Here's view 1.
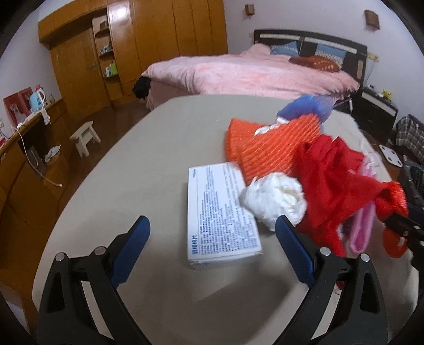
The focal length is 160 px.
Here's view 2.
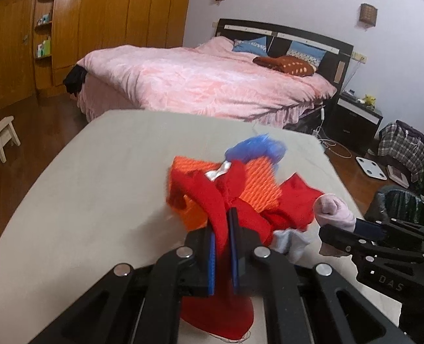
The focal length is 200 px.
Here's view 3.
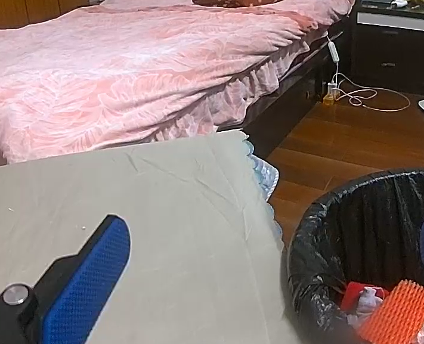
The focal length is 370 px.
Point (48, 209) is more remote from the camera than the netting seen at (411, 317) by sixteen centimetres.
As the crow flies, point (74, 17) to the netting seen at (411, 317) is two hundred eighteen centimetres.
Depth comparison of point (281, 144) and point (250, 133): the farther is point (281, 144).
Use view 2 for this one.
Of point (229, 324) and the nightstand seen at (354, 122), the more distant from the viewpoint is the nightstand seen at (354, 122).
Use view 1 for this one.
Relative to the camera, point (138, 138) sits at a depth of thirty-one centimetres.
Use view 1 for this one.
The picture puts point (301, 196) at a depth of twelve centimetres.
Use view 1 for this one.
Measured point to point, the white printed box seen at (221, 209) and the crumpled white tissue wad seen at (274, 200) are four centimetres apart.
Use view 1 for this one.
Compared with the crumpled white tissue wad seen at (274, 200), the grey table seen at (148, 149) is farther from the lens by fifteen centimetres.
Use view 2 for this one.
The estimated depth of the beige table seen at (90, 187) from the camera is twenty-six centimetres.
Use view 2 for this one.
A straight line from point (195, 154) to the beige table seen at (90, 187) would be nineteen centimetres long.
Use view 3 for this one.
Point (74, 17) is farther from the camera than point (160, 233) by one hundred forty-nine centimetres.
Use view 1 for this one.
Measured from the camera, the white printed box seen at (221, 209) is thirteen centimetres away.
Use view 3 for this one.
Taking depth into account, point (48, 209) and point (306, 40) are one hundred thirty-five centimetres apart.
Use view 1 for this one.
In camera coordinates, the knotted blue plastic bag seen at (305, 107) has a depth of eighteen centimetres.
